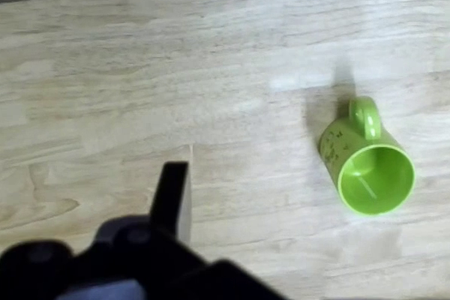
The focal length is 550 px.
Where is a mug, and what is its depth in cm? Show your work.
Position in the image: (363, 184)
Endpoints: (338, 119), (394, 208)
Apparent size = sqrt((394 - 338)^2 + (208 - 119)^2) = 105 px
Real size: about 11.8 cm
Distance = focal length * real size / apparent size = 550 * 11.8 / 105 = 61.8 cm
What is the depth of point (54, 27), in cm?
59.7
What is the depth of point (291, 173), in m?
0.683
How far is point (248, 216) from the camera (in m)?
0.701
